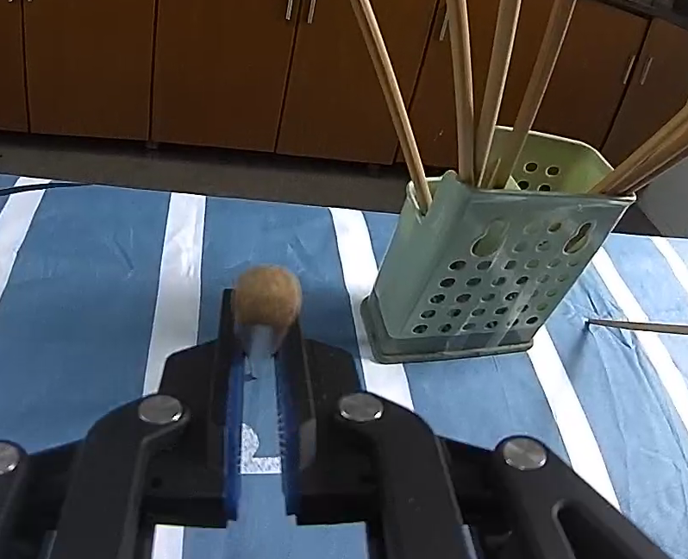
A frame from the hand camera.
Operator: Point to a green perforated holder, then give the depth in cm.
Robot: (490, 274), 30 centimetres
Operator: How far does the spot at pixel (428, 413) lie from the point of view of this shot? A rough figure will do.
Robot: Approximately 32 centimetres.
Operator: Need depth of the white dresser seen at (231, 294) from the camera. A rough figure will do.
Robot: White dresser not found.
